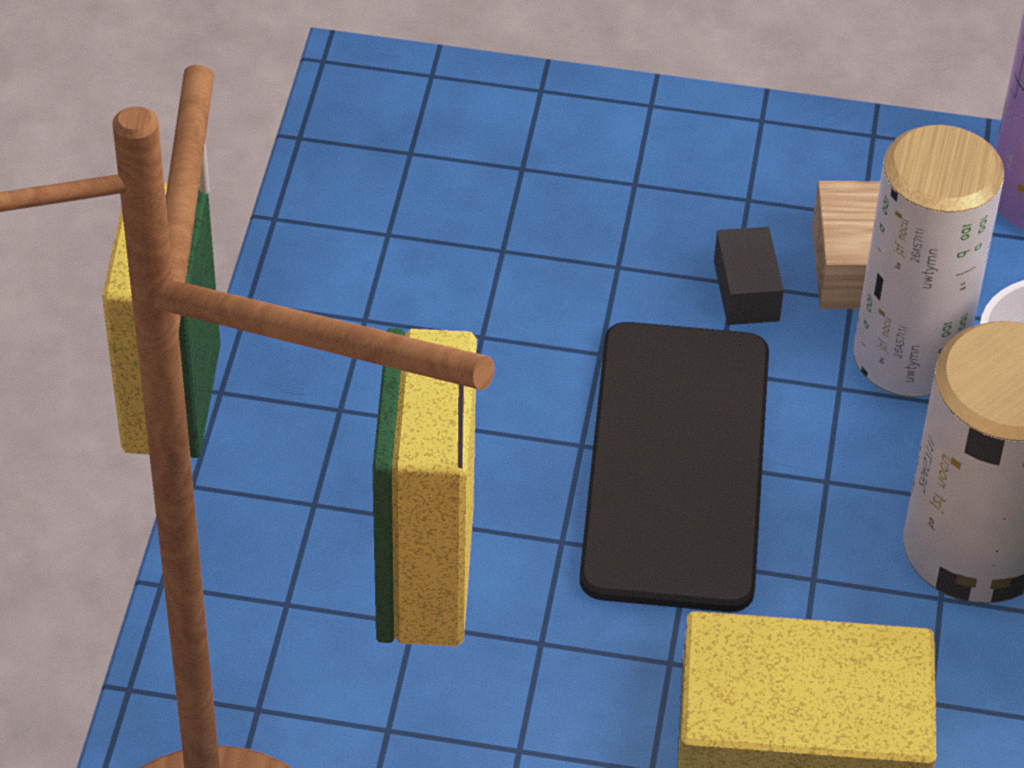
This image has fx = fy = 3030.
Q1. How far into the scene is the phone @ x=676, y=468, counting from the camera?
Options: 7 ft | 5 ft | 11 ft
A1. 5 ft

Q2. How big is the depth gap between the surface at x=228, y=113 and the sponge @ x=422, y=503?
Options: 6 ft | 4 ft
A2. 6 ft

Q3. Depth to the can @ x=925, y=254, please.
Options: 9 ft | 4 ft
A3. 4 ft

Q4. Compute the depth of the block @ x=748, y=275 in camera coordinates.
Options: 5 ft | 8 ft | 25 ft | 14 ft
A4. 5 ft

Q5. Guess how far the surface at x=193, y=378 is from the lens.
Options: 2 ft | 1 ft | 4 ft
A5. 4 ft

